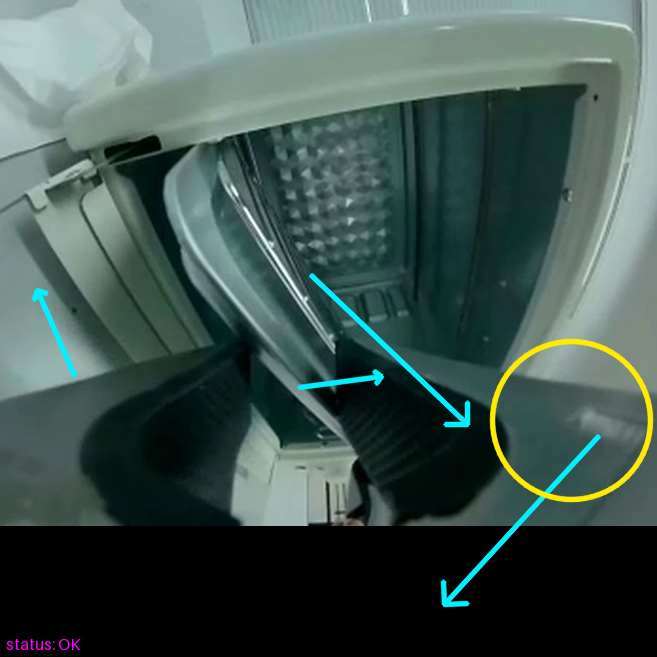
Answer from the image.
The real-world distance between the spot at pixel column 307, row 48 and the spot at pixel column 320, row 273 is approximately 38.8 cm.
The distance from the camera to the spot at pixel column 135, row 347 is 11.2 cm.
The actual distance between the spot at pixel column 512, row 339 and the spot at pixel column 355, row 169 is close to 24.6 cm.
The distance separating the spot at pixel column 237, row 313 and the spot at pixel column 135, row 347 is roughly 6.6 cm.
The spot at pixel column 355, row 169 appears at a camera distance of 34.2 cm.
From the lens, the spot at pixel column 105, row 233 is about 9.3 cm away.
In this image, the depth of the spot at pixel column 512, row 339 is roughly 20.6 cm.
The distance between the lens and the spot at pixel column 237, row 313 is 8.8 cm.
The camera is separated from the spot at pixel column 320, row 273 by 44.8 cm.
